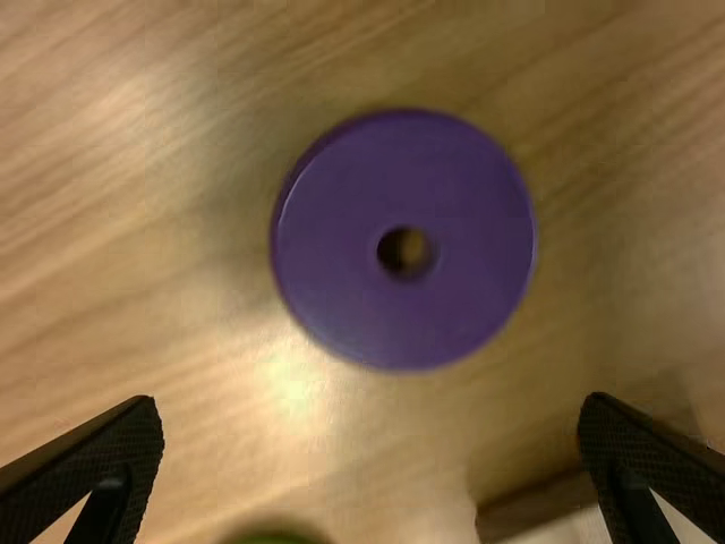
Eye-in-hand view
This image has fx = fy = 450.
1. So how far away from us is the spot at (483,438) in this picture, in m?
0.160 m.
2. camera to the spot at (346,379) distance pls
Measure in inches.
6.0 in.
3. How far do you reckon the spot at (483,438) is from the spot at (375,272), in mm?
82 mm.
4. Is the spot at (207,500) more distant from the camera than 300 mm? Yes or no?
No.
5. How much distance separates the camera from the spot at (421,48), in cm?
12.4 cm.
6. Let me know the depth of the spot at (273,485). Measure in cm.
16.2 cm.
